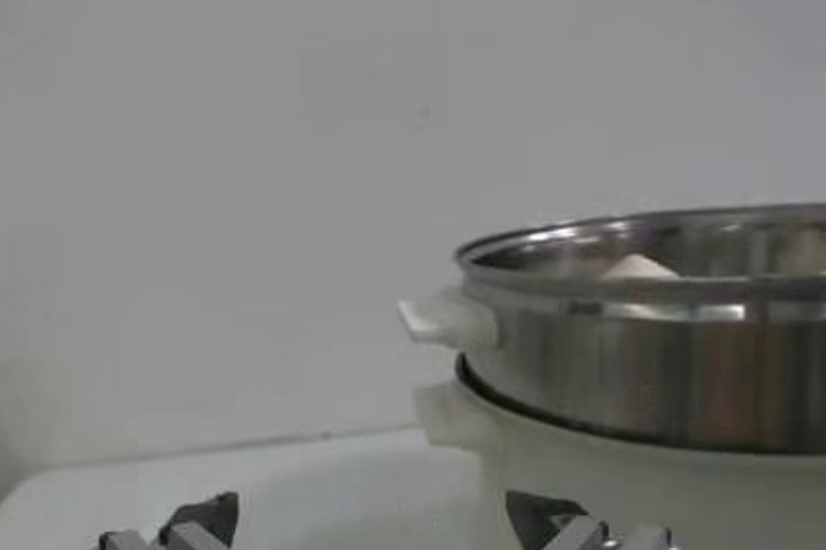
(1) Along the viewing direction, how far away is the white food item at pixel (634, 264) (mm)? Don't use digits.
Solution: four hundred forty-four millimetres
